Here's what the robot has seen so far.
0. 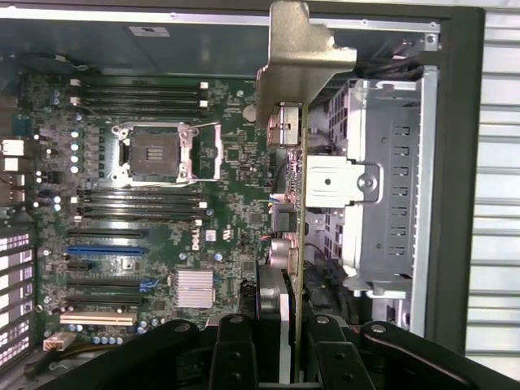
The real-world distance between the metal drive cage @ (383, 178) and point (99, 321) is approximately 355 millimeters.
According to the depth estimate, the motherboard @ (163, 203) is 379 millimeters from the camera.
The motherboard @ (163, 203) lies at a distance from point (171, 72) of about 151 millimeters.
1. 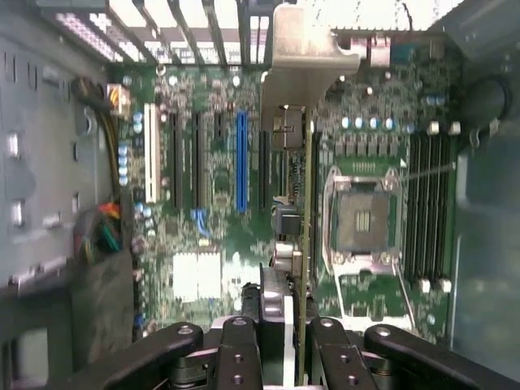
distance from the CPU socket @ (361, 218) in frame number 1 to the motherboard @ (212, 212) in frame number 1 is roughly 142 millimeters
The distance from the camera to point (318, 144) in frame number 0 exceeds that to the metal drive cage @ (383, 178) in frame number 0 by 91 millimeters.
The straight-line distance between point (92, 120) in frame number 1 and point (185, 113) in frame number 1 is 80 millimeters.
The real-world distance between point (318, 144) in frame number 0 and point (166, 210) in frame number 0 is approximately 200 millimeters.
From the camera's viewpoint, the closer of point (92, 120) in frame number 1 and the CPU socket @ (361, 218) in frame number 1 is point (92, 120) in frame number 1.
